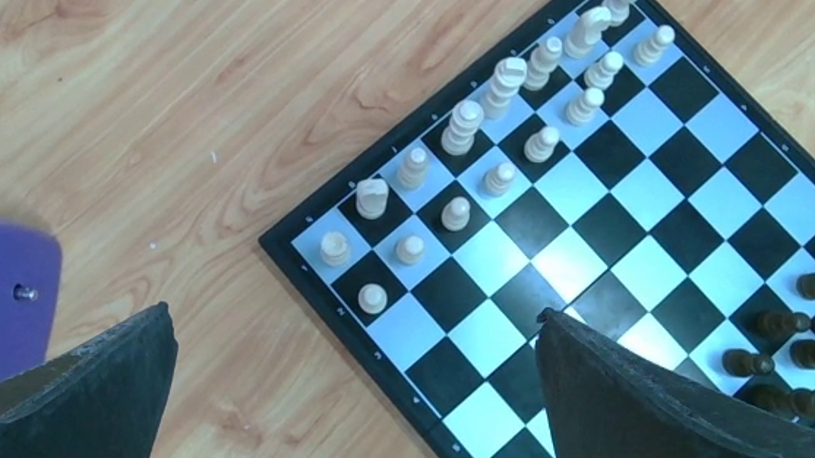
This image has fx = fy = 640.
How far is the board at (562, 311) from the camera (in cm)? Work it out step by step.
Physical size ≈ 27.9 cm
Edge pixels: (419, 434), (779, 127)
Size in the image = √((779 − 419)² + (434 − 127)²) = 473 px
Distance = focal length × physical size ÷ size in the image = 640 × 27.9 ÷ 473 = 37.8 cm
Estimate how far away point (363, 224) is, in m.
0.36
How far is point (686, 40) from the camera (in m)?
0.38
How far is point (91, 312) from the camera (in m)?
0.37
